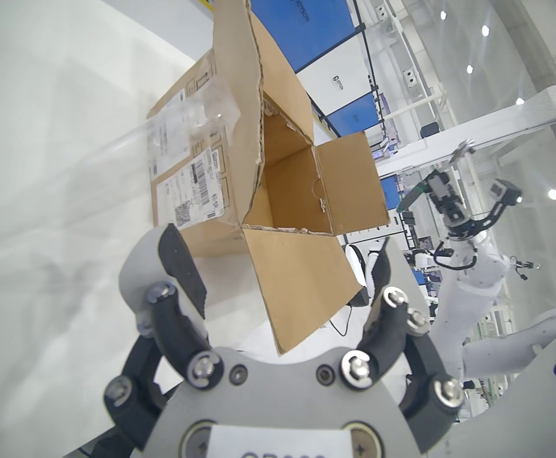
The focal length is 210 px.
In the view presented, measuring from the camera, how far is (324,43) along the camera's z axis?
7.885 feet

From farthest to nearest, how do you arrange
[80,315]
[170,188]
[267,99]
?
1. [267,99]
2. [170,188]
3. [80,315]

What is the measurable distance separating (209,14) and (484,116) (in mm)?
6920

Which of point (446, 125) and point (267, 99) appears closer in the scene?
point (267, 99)

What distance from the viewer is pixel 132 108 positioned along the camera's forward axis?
30.5 centimetres

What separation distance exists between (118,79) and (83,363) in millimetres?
379

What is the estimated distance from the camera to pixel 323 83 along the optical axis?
305.8 centimetres

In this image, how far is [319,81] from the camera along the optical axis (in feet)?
9.876

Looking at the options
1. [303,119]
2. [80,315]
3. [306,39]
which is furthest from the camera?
[306,39]

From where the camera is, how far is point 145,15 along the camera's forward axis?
3.692 feet

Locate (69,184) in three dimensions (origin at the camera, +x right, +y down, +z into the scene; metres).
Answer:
(-0.243, -0.051, 0.221)

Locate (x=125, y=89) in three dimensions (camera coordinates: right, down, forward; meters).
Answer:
(-0.244, -0.215, 0.301)

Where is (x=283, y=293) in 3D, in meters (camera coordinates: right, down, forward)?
(0.000, 0.067, 0.214)

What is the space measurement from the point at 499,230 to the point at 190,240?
8.694m

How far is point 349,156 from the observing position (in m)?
0.428

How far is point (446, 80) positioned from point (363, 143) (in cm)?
810.5

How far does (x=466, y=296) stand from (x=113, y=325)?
65.4cm

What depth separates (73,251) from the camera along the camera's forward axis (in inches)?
8.30

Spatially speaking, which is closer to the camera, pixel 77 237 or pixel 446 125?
pixel 77 237

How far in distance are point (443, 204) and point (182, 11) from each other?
215.3cm

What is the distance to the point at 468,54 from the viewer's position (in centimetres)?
518.4

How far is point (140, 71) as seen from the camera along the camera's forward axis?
0.327m

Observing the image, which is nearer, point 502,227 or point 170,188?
point 170,188
